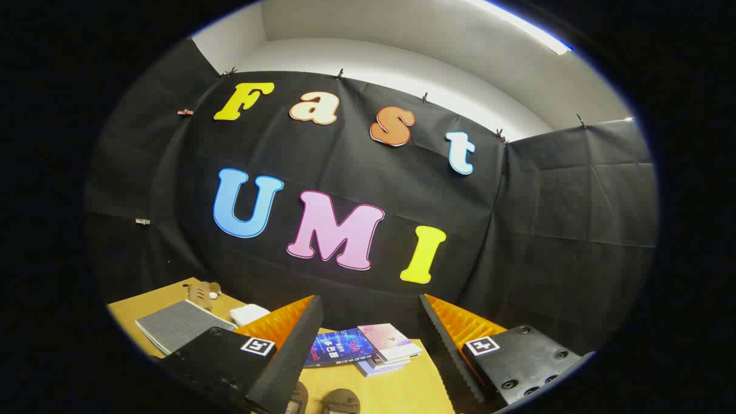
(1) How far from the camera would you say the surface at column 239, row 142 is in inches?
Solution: 29.5 inches
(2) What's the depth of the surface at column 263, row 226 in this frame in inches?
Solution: 29.2 inches
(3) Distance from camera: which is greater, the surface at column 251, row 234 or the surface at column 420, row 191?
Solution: the surface at column 420, row 191
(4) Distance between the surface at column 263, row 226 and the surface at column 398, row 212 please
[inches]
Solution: 22.5 inches
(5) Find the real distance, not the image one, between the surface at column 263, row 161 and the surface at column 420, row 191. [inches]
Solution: 28.1 inches
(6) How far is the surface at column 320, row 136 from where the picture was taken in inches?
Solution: 31.9 inches
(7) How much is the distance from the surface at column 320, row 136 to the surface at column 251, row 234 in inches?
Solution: 22.2 inches
